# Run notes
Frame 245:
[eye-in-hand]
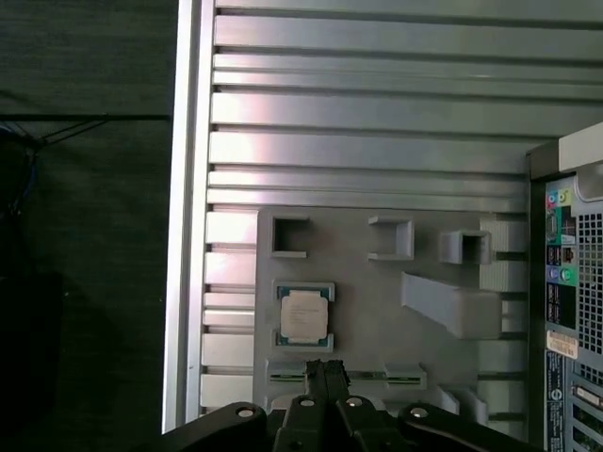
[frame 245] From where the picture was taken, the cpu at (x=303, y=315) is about 14 inches away.
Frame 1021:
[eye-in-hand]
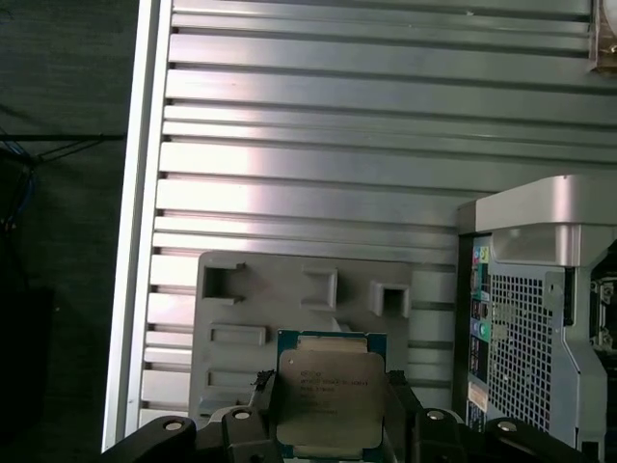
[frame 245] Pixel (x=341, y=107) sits 15 inches from the camera.
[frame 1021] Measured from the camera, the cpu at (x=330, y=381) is 6 inches away.
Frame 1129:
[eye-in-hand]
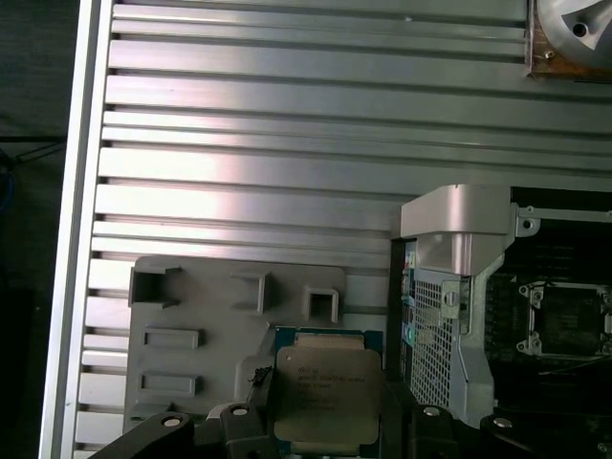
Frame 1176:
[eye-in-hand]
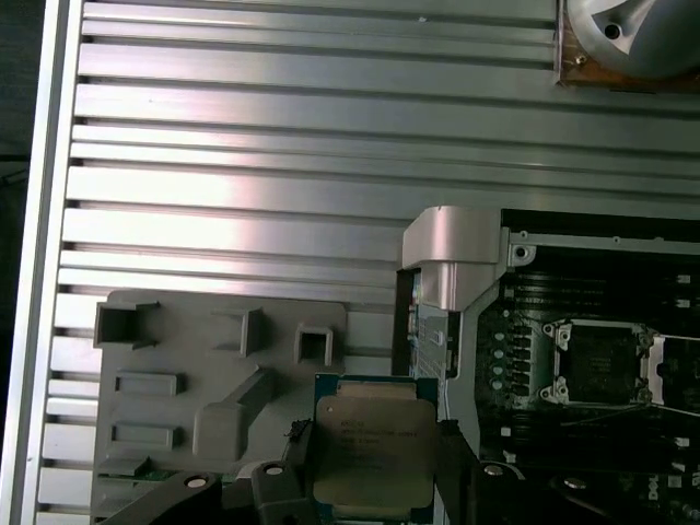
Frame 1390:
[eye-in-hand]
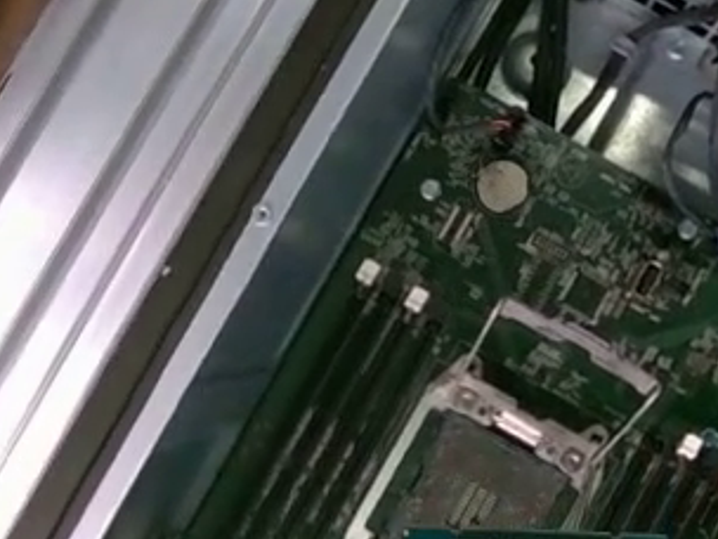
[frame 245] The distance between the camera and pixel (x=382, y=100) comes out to 15 inches.
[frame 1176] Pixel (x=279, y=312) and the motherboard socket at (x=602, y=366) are 11 inches apart.
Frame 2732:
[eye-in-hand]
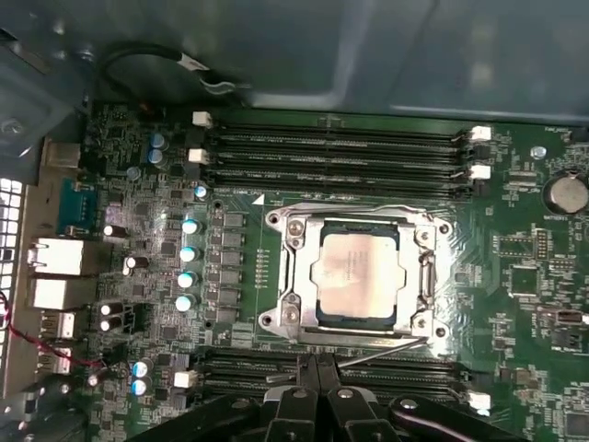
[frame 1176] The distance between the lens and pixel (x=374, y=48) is 16 inches.
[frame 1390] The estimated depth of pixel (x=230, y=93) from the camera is 16 inches.
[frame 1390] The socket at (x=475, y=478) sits 14 inches from the camera.
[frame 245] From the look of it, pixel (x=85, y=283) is 47 inches from the camera.
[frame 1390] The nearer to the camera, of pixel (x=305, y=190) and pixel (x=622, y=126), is pixel (x=305, y=190).
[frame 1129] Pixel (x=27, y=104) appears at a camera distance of 51 inches.
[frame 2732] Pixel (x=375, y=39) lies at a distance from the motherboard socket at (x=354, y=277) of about 4 inches.
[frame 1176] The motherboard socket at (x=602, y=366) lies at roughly 15 inches from the camera.
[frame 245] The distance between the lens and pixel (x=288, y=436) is 4 inches.
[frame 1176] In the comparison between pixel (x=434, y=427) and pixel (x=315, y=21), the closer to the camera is pixel (x=434, y=427).
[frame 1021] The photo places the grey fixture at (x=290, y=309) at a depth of 15 inches.
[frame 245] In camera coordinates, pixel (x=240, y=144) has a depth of 15 inches.
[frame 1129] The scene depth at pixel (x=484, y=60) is 16 inches.
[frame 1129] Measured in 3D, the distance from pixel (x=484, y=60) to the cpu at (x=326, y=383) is 16 inches.
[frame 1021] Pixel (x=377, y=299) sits 14 inches from the camera.
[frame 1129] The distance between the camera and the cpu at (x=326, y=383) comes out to 6 inches.
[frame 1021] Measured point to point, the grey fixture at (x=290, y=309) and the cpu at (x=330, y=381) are 9 inches apart.
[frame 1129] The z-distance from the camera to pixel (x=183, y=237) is 16 inches.
